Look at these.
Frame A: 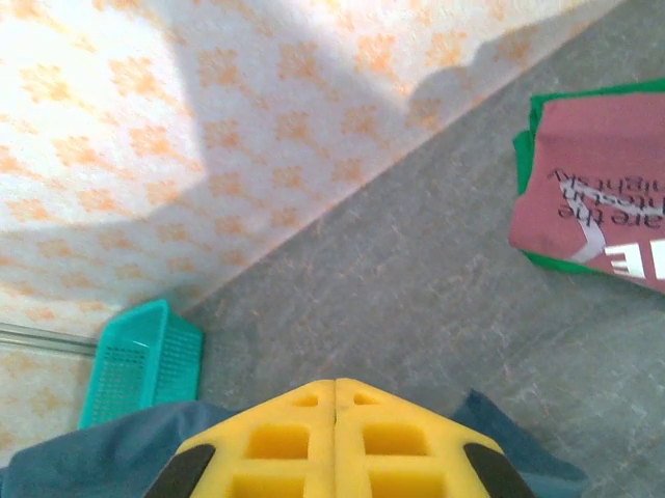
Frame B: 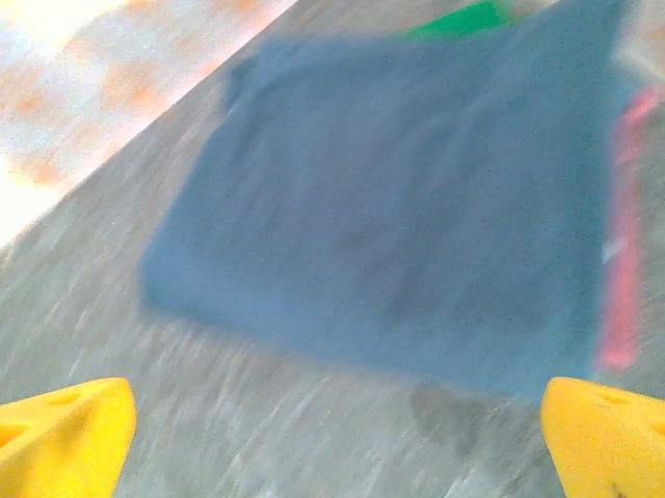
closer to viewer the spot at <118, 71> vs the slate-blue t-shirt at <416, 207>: The slate-blue t-shirt at <416, 207>
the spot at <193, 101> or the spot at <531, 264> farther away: The spot at <193, 101>
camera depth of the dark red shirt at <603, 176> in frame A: 14.7 inches
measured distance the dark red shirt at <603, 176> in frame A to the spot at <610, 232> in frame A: 2.7 inches
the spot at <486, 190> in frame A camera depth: 20.2 inches
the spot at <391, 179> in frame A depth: 24.6 inches
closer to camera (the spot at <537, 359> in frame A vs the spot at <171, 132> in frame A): The spot at <537, 359> in frame A
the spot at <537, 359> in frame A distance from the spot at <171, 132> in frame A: 20.0 inches
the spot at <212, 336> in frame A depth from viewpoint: 30.5 inches
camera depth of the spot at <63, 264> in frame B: 16.3 inches
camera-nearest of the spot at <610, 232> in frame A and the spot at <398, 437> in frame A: The spot at <398, 437> in frame A
